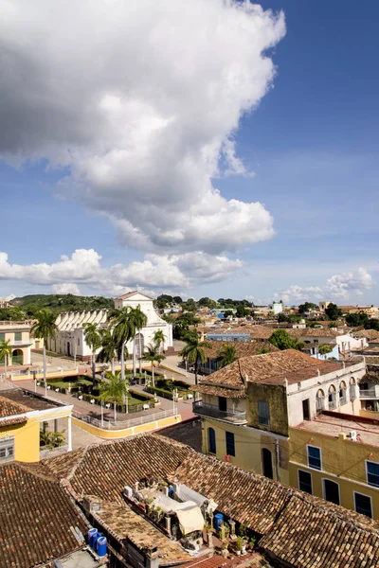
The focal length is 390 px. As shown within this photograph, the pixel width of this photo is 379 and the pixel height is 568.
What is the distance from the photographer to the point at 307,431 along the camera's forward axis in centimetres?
1847

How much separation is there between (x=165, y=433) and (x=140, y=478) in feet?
48.1

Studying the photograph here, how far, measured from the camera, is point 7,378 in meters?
45.6

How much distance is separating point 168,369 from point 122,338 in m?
16.2

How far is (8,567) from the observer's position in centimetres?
1051

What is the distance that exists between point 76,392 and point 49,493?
31.5 metres

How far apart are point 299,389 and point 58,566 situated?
14.0 m

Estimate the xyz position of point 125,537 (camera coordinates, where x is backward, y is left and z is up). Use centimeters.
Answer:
(-1192, 195, -773)

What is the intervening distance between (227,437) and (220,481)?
743cm

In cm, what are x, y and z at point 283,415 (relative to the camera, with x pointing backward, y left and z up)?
(-1998, -482, -671)

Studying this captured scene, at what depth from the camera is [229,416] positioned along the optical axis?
23250 millimetres

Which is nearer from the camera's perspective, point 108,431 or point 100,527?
point 100,527

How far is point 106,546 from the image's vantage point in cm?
1164

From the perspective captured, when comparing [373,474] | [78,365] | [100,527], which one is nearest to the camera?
[100,527]

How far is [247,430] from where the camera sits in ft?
71.9

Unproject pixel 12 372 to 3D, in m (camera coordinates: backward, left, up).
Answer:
(-48.09, 21.75, -10.91)

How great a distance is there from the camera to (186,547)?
1201 centimetres

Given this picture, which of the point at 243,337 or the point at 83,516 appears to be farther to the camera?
the point at 243,337

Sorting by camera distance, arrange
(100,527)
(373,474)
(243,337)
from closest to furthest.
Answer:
(100,527) < (373,474) < (243,337)

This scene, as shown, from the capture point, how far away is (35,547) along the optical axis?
37.3 ft

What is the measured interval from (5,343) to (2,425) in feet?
106

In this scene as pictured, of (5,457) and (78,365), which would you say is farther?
(78,365)

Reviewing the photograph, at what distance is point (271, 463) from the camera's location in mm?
20531
